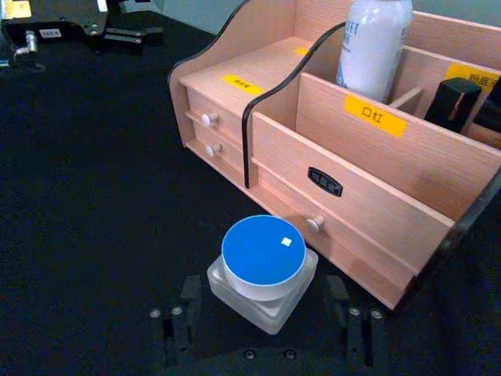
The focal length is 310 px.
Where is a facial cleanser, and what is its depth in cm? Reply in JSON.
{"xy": [375, 43], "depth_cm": 21.7}
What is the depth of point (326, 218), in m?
0.25
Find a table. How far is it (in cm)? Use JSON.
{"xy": [95, 197], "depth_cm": 31.4}
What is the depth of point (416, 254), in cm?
18.8
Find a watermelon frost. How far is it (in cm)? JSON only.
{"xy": [264, 254], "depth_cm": 19.4}
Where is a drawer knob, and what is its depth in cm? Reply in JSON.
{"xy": [315, 223], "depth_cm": 24.5}
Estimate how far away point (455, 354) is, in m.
0.20
